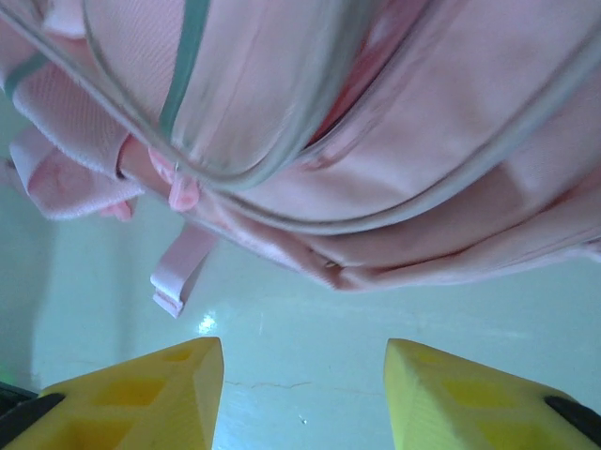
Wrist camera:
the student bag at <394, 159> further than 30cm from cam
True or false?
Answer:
False.
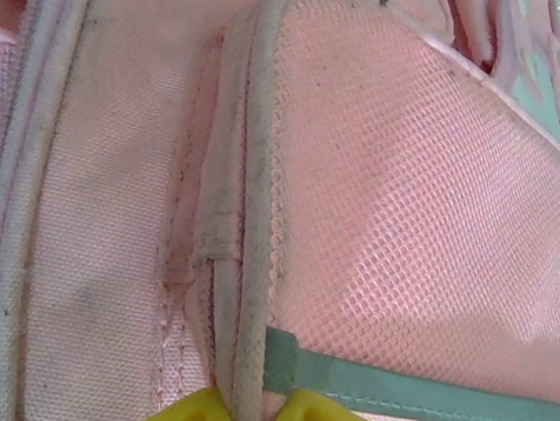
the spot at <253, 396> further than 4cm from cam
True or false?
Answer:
True.
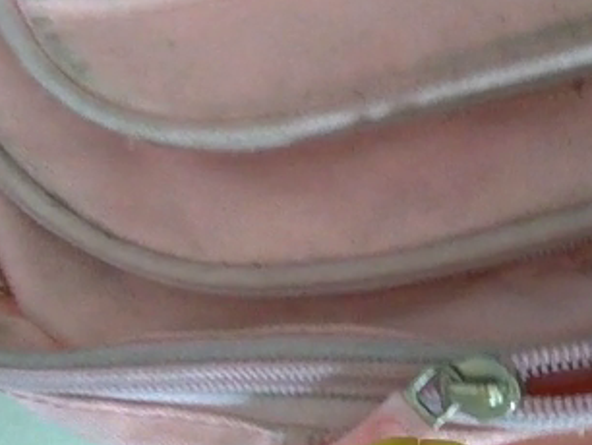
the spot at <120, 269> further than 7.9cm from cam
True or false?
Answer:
True.
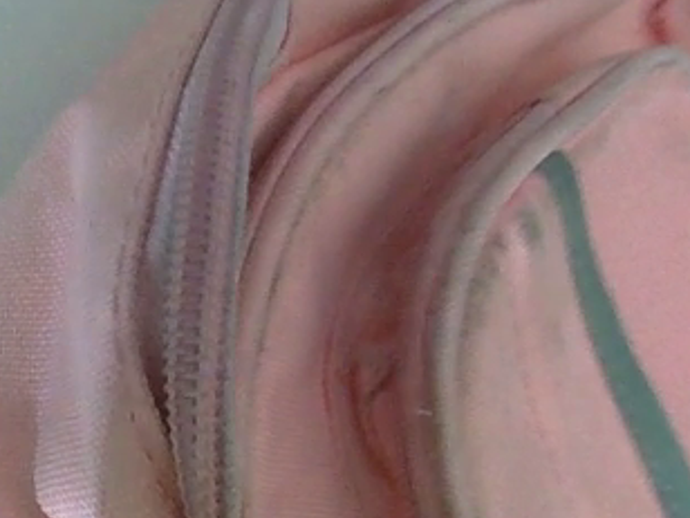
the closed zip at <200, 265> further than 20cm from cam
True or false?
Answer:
False.
